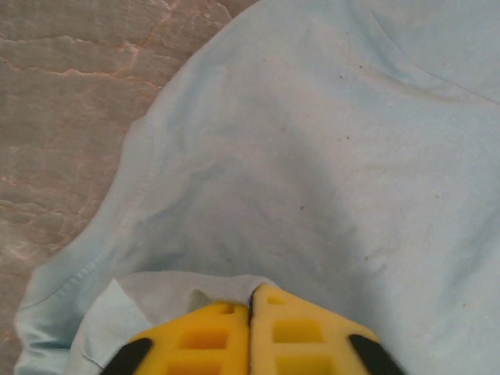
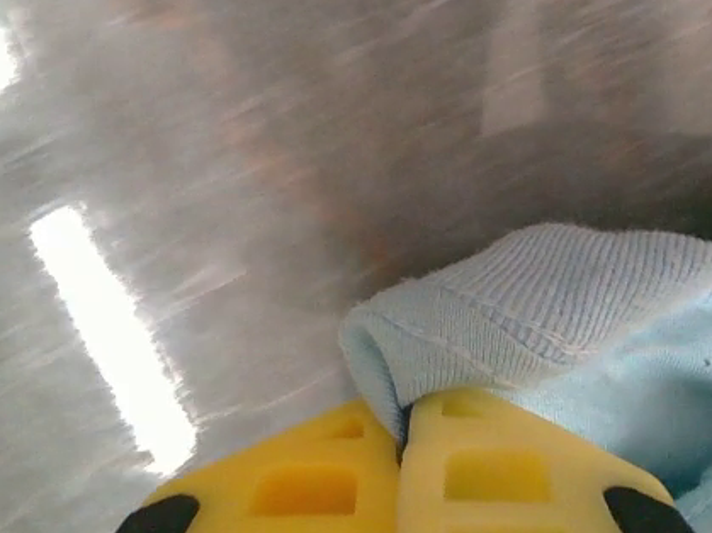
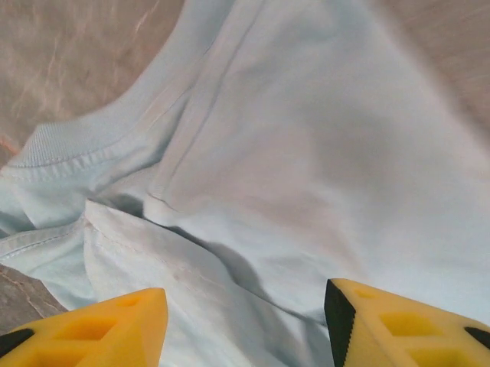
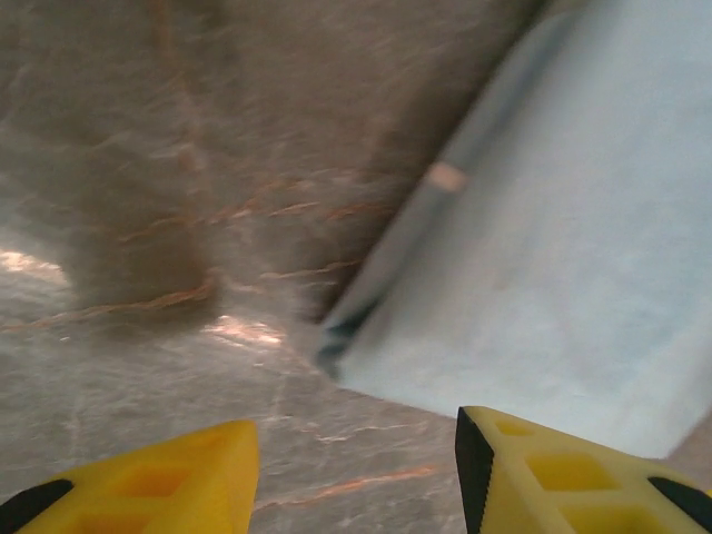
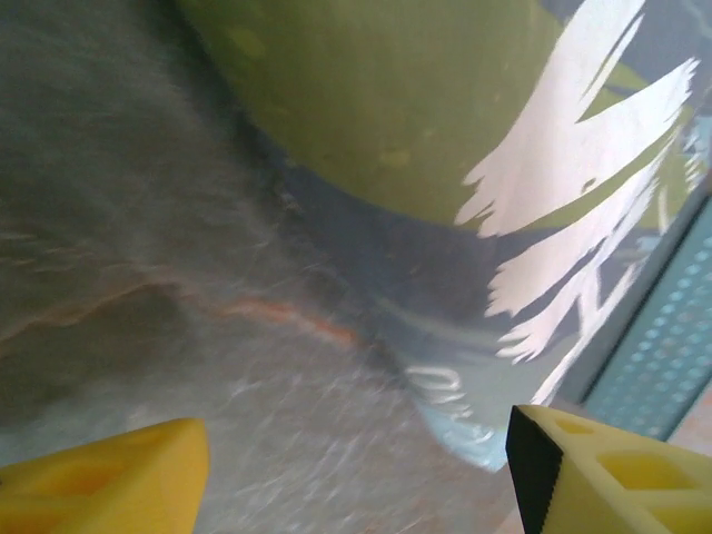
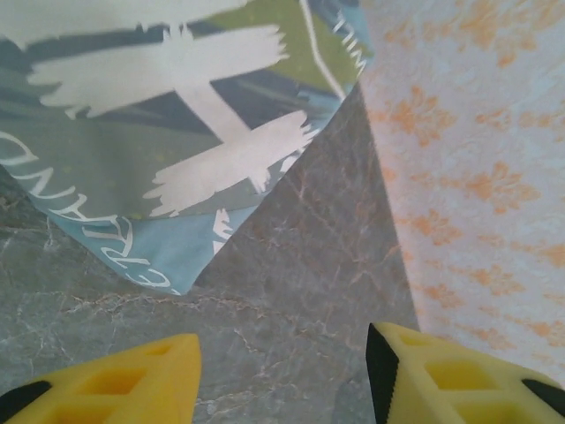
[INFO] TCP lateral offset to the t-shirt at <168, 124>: left: 4.5 centimeters
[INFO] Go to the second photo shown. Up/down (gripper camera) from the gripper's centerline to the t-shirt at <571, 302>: up
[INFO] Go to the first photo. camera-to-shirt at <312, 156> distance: 20.0 centimeters
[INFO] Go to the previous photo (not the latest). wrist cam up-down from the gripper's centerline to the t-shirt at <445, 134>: up: 6.1 centimeters
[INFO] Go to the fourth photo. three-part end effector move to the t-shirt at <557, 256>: right: 5.6 centimeters / up: 2.1 centimeters / forward: 4.4 centimeters
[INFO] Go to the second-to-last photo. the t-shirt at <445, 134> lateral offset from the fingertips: right: 1.4 centimeters
